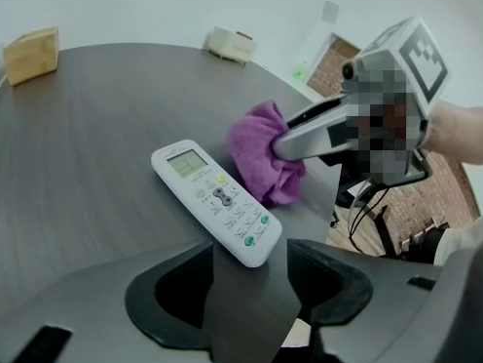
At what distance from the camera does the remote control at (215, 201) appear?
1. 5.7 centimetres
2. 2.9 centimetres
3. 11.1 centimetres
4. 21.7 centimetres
3
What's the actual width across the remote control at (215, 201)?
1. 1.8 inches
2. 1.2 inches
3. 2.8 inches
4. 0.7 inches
1
